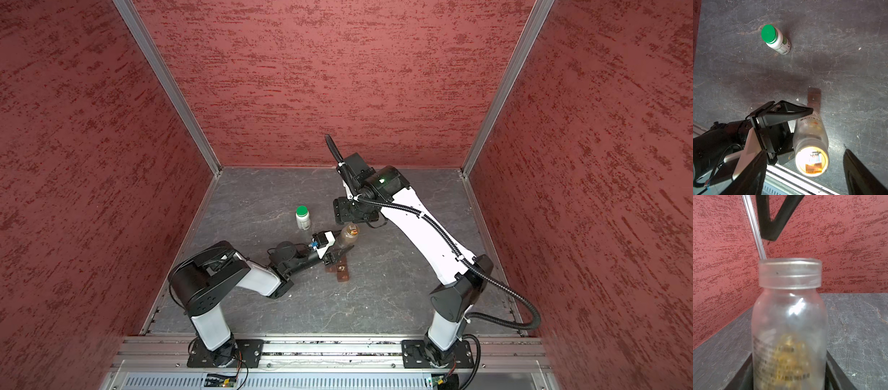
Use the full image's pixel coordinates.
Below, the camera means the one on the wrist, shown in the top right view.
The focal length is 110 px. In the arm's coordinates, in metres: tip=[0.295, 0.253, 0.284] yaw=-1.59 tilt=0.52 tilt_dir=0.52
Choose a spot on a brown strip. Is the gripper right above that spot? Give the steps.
Brown strip: pixel (813, 98)
Spot straight below the gripper: (810, 141)
Offset right in the picture ≈ -0.036 m (measured parallel to the ground, though from here the point appears right of the landing spot)
Offset up in the picture ≈ 0.032 m
Picture right, in the arm's axes = (cos(yaw), sin(yaw)) = (cos(-1.59), sin(-1.59)) = (-0.019, -1.000)
Picture up, in the arm's axes = (-sin(yaw), cos(yaw)) = (1.000, -0.019)
Move = offset right × picture right + offset up × picture up = -0.036 × (-0.019, -1.000) + 0.032 × (1.000, -0.019) = (0.033, 0.035) m
New position = tip + move = (0.295, 0.253) + (0.033, 0.035) = (0.328, 0.288) m
Distance to move = √(0.033² + 0.035²) = 0.048 m
Lined up (within 0.02 m)? 0.048 ≥ 0.02, so no
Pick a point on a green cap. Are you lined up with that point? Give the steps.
Green cap: pixel (769, 33)
Spot straight below the gripper: (810, 141)
Offset right in the picture ≈ -0.133 m
Offset up in the picture ≈ 0.189 m
Picture right, in the arm's axes = (cos(yaw), sin(yaw)) = (cos(-1.59), sin(-1.59)) = (-0.019, -1.000)
Picture up, in the arm's axes = (-sin(yaw), cos(yaw)) = (1.000, -0.019)
Move = offset right × picture right + offset up × picture up = -0.133 × (-0.019, -1.000) + 0.189 × (1.000, -0.019) = (0.192, 0.129) m
New position = tip + move = (0.295, 0.253) + (0.192, 0.129) = (0.487, 0.382) m
Distance to move = √(0.192² + 0.129²) = 0.231 m
Lined up (within 0.02 m)? 0.231 ≥ 0.02, so no
